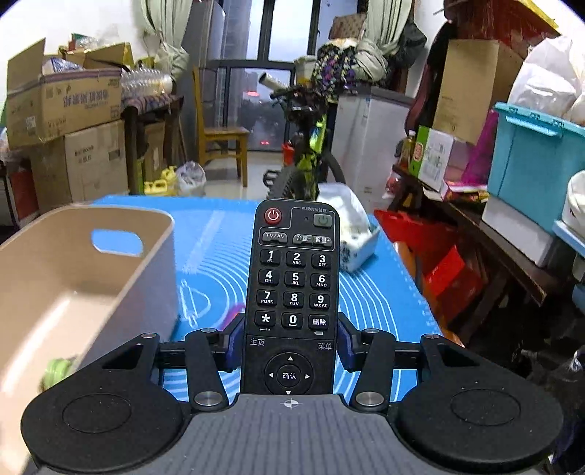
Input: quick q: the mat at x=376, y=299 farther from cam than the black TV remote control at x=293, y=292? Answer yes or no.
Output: yes
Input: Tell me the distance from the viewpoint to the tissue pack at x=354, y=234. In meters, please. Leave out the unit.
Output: 0.400
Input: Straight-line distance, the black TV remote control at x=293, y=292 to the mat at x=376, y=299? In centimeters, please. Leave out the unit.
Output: 26.7
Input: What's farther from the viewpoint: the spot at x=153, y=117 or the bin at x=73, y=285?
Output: spot at x=153, y=117
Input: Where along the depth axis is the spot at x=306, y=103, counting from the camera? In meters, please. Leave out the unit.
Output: 1.247
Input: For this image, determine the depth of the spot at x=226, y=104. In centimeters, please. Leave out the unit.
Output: 268.1
